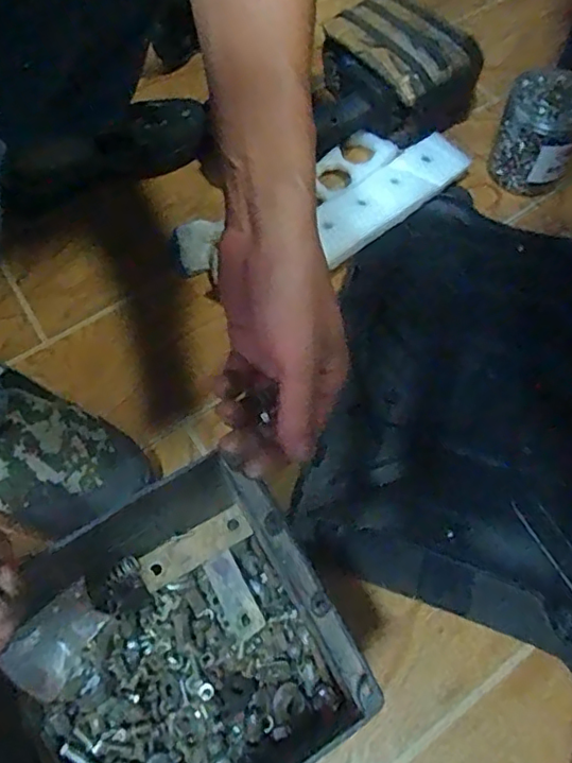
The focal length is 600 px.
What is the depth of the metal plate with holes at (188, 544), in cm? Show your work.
Endpoints: (140, 578), (246, 518)
True size ~ 8.8 cm
Size in the image = sqrt((246 - 140)**2 + (578 - 518)**2) = 122 px
Distance = focal length * true size / size in the image = 600 * 8.8 / 122 = 43.3 cm
